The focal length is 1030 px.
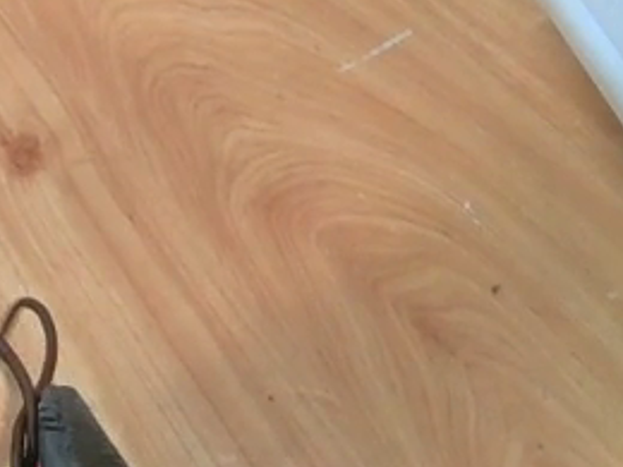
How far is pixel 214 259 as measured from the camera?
0.281 m

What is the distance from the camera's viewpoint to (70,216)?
0.955 feet

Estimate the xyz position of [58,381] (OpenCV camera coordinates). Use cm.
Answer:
(-6.7, 4.0, 27.0)

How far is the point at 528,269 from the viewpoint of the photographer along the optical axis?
27.2 centimetres

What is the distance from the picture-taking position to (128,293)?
27.9 cm

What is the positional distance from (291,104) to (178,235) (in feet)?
0.162

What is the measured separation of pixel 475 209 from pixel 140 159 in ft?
0.299

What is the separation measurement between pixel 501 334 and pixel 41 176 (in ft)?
0.436

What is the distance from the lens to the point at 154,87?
307mm

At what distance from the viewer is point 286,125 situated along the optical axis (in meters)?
0.297

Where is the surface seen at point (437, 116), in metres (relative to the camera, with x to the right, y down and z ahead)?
(0.031, -0.031, 0.293)

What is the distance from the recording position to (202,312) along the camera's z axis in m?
0.275

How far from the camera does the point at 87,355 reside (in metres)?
0.272

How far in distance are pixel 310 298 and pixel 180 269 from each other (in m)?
0.035

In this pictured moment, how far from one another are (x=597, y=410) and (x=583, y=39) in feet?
0.278

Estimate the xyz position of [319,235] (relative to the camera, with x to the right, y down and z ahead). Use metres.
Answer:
(0.001, 0.001, 0.281)

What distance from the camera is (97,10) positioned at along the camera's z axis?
0.322 m
